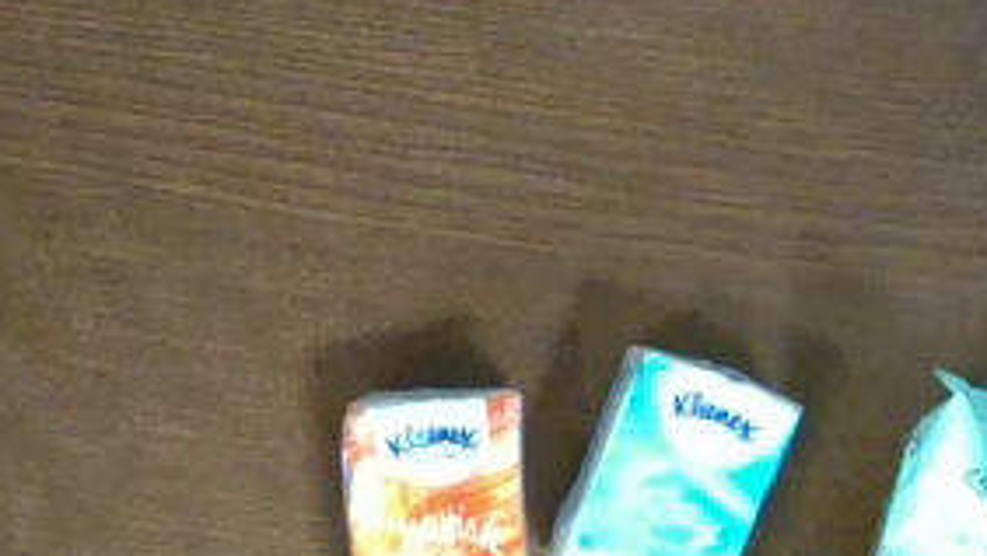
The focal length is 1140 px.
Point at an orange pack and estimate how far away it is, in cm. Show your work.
Pixel: (432, 442)
Edge pixels: (346, 523), (524, 514)
Size in pixels = √((524 − 346)² + (523 − 514)²) = 178 px
True size ≈ 5.4 cm
Distance from the camera = focal length × true size ÷ size in pixels = 1140 × 5.4 ÷ 178 = 34.6 cm
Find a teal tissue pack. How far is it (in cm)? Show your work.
Pixel: (694, 428)
Edge pixels: (588, 454), (754, 520)
Size in pixels = √((754 − 588)² + (520 − 454)²) = 179 px
True size ≈ 5.3 cm
Distance from the camera = focal length × true size ÷ size in pixels = 1140 × 5.3 ÷ 179 = 33.8 cm
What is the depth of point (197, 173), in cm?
37.1
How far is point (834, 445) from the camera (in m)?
0.366
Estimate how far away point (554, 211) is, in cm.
36.6
